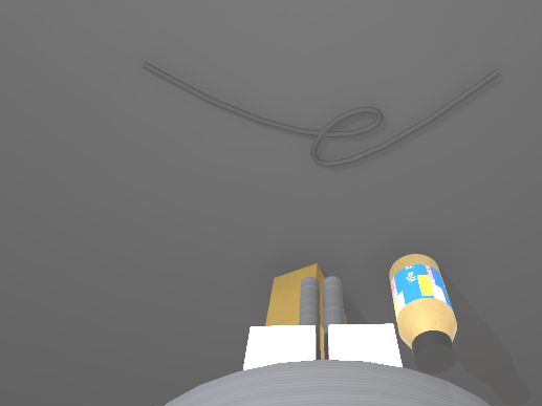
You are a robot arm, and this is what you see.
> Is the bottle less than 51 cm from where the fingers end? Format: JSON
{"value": true}
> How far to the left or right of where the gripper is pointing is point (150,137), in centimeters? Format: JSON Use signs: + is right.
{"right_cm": -13}
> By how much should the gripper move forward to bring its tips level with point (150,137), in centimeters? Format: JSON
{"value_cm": 23}
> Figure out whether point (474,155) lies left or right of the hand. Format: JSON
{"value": "right"}
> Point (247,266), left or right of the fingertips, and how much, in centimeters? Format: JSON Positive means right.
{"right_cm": -6}
